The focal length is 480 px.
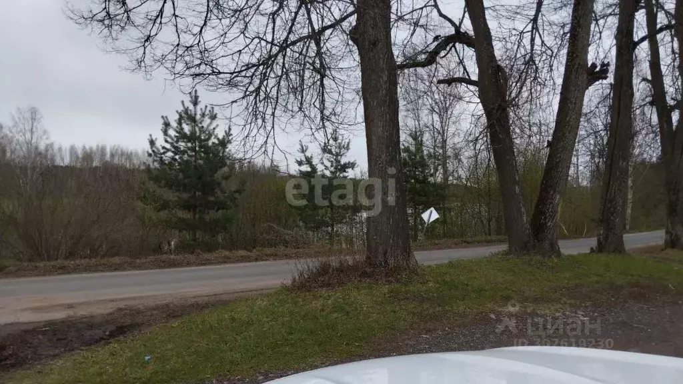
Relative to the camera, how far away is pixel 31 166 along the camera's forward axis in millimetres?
27922

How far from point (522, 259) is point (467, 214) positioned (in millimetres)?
23457

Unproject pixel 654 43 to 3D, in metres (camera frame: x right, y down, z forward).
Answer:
(10.84, -5.16, 16.75)

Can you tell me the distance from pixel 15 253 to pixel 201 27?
15773mm

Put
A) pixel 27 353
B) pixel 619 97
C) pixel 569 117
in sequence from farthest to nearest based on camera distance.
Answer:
pixel 619 97 > pixel 569 117 > pixel 27 353

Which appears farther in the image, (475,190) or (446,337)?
(475,190)

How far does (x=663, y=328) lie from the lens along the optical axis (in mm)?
6965

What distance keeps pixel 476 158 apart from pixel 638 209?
136ft

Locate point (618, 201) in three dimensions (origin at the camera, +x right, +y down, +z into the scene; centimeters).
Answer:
(766, 25, 1337)

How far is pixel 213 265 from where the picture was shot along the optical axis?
16188 millimetres

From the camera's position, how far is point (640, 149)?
80.0ft

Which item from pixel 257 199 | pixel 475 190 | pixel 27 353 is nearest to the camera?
pixel 27 353

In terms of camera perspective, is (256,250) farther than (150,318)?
Yes

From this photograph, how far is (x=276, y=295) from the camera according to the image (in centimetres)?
770

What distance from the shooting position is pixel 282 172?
9719mm

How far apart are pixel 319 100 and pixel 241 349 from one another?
503 cm

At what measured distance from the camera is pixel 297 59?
27.2 feet

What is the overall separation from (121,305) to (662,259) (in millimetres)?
14078

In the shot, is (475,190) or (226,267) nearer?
(226,267)

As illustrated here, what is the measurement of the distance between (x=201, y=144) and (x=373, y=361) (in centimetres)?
2107

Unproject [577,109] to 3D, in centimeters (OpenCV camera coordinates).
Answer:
(536, -189, 1100)

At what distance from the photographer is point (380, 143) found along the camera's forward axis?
26.9ft

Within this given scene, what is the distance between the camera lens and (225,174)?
2350cm
